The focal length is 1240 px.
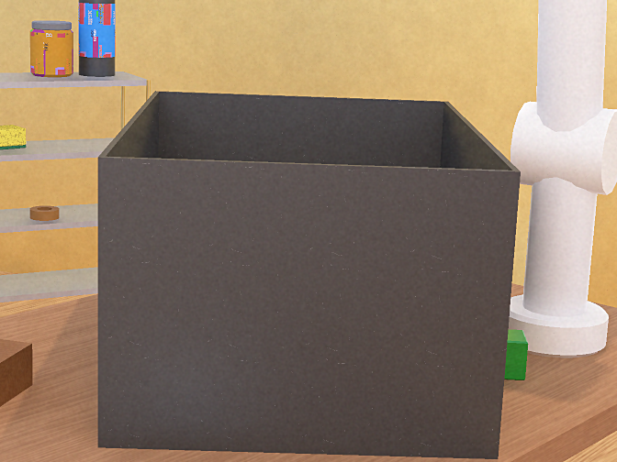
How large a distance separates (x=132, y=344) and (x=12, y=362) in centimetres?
15.4

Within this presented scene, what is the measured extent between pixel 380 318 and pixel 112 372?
7.91 inches

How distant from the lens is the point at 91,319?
123.2cm

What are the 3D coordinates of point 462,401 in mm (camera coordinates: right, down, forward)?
(114, 126, 922)

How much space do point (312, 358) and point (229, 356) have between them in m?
0.061

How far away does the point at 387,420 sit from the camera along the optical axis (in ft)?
3.032

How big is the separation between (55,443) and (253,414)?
151 millimetres

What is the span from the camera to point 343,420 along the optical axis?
92.3 cm

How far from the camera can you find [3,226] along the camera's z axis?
249.0cm

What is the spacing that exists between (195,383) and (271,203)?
148 millimetres

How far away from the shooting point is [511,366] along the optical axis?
110.2 centimetres

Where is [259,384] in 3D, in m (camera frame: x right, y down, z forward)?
(-0.036, 0.114, 0.916)

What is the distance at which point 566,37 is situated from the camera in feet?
3.626

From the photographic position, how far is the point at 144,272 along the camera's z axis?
89.5 cm

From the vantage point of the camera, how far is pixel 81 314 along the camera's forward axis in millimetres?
1246

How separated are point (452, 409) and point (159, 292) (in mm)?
234

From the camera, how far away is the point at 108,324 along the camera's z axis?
90.3 cm

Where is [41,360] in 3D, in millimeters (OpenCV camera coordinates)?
(-238, 116, 1108)
